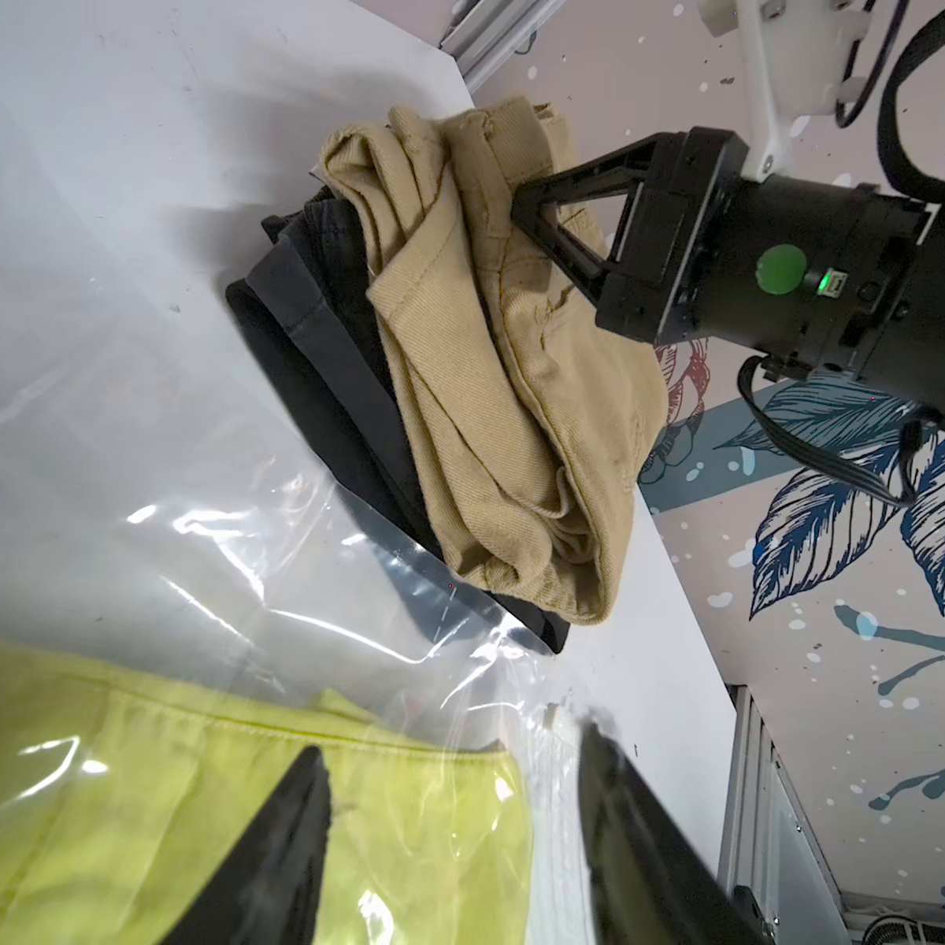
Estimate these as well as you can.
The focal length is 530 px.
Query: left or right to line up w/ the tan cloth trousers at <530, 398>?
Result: Right
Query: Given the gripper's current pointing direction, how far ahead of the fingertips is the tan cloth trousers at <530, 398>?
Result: 17.7 centimetres
